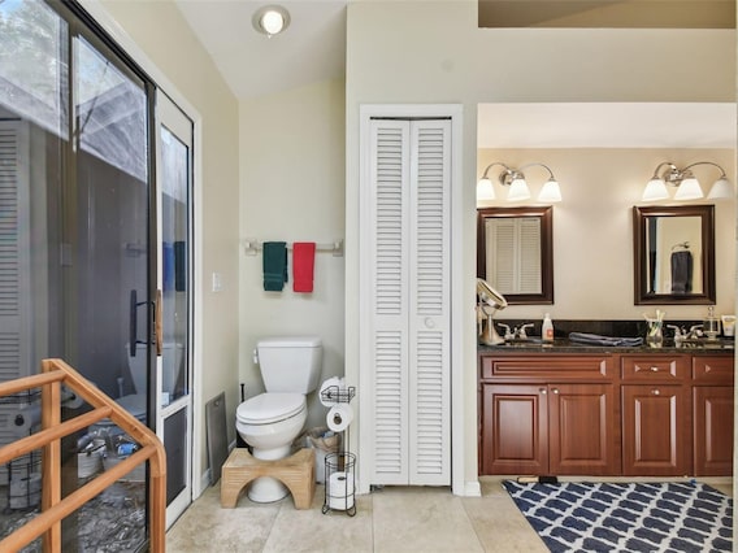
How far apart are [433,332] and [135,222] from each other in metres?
1.65

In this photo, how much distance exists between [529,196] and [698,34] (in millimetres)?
1280

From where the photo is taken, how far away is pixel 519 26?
2.76m

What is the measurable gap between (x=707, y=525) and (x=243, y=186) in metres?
3.39

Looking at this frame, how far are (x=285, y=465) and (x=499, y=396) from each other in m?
1.32

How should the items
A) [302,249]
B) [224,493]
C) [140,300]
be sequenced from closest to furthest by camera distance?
[140,300], [224,493], [302,249]

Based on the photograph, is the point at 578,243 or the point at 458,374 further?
the point at 578,243

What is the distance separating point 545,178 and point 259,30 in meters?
2.21

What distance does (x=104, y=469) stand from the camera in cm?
155

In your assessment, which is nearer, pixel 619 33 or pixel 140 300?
pixel 140 300

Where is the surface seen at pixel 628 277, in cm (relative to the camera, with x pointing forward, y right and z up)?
(310, 194, -1)

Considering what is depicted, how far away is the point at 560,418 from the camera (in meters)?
2.50

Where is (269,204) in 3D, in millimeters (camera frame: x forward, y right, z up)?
(3018, -735, 532)

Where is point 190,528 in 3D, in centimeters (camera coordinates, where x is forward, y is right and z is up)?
(202, -89, -125)

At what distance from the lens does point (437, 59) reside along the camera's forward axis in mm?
2416

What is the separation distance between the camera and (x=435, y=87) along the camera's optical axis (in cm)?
242

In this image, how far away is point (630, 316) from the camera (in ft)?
10.2

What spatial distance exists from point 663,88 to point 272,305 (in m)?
2.85

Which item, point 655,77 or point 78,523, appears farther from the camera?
point 655,77

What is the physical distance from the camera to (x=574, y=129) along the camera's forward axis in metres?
2.79

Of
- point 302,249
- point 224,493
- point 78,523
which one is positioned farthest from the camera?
point 302,249

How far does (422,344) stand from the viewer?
2424 mm

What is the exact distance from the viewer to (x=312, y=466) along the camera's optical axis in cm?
230
